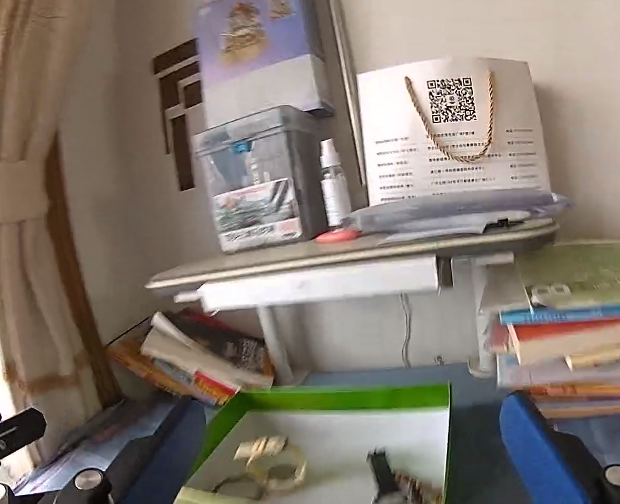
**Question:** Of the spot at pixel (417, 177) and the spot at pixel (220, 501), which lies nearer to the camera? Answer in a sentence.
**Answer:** The nearer one is the spot at pixel (220, 501).

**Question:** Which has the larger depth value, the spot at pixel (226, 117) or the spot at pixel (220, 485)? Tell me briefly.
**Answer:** Farther: the spot at pixel (226, 117)

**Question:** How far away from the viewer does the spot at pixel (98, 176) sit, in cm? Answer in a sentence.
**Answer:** It's roughly 68.8 centimeters from the lens.

